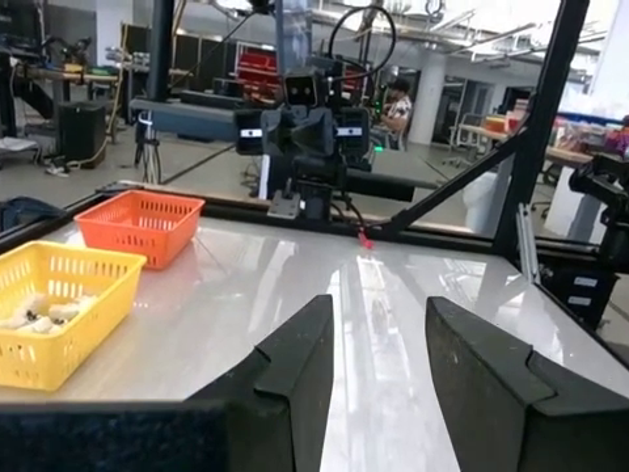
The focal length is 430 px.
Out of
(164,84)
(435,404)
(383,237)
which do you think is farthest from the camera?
(164,84)

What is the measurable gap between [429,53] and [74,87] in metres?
3.60

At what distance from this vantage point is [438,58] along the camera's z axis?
4122mm

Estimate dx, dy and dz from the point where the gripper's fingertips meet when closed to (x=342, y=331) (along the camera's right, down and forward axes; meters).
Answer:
(0.013, 0.081, 0.342)

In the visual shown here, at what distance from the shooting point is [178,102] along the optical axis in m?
1.20

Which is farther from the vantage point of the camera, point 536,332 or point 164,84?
point 164,84

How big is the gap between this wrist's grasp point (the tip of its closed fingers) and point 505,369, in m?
0.04

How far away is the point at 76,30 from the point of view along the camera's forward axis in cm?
416.9

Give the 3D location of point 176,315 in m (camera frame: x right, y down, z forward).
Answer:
(-0.140, 0.081, 0.441)

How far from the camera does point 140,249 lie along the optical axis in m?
0.52

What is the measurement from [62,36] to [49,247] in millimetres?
4656

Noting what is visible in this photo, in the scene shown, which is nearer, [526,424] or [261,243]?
[526,424]

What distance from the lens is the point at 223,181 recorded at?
11.593ft

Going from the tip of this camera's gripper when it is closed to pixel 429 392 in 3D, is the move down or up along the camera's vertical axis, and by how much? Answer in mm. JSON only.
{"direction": "down", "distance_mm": 120}

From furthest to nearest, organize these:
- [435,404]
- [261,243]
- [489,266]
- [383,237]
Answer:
[383,237]
[489,266]
[261,243]
[435,404]

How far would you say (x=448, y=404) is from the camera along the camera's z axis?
0.09 meters

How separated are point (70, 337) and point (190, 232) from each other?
30.4 cm

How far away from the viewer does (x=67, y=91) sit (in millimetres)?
4275

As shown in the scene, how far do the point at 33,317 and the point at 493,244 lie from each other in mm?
710

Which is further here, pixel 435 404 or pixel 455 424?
pixel 435 404

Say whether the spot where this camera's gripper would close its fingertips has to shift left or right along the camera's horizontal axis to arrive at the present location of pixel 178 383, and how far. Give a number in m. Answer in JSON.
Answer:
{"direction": "left", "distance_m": 0.126}

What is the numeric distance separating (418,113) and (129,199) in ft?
13.34

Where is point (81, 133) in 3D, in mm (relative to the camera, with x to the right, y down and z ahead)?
(-2019, -896, 3828)

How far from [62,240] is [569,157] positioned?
2210 millimetres

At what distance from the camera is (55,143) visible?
4044 mm

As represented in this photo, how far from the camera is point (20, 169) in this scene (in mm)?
3701

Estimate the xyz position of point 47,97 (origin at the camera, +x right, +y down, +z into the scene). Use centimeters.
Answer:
(-259.3, -134.9, 430.4)
